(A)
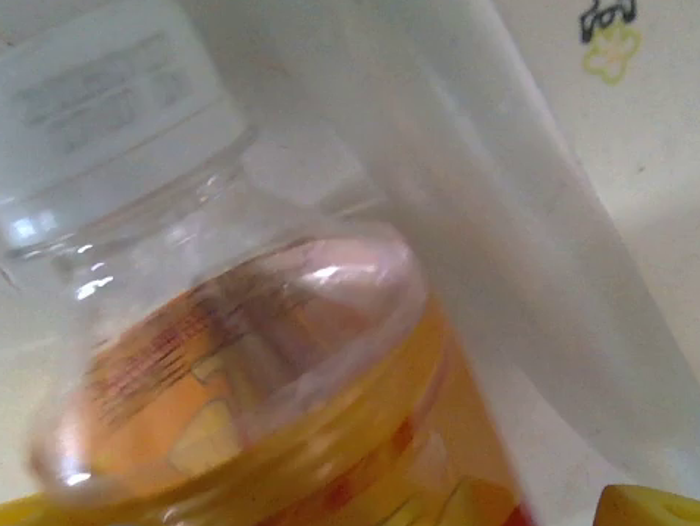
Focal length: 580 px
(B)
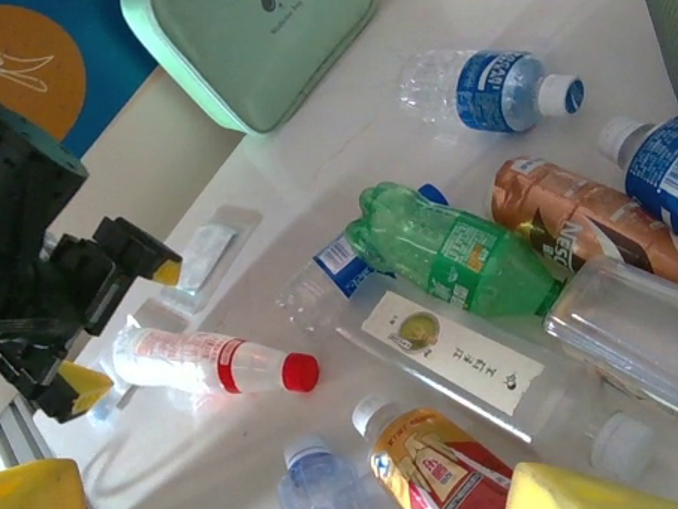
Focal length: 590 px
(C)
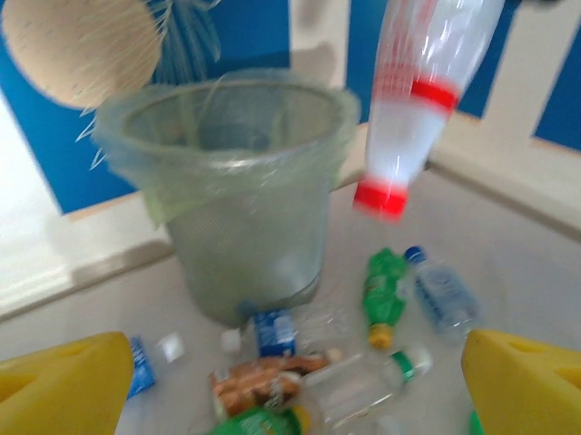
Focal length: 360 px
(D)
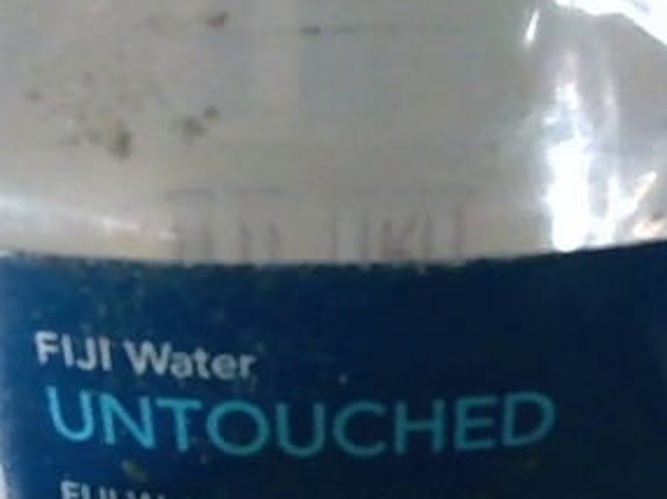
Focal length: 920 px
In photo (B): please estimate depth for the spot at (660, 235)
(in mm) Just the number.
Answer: 350
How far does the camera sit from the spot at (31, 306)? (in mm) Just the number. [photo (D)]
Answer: 48
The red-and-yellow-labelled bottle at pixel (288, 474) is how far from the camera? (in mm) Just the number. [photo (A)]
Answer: 55
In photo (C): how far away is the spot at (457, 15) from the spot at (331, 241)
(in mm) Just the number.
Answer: 516
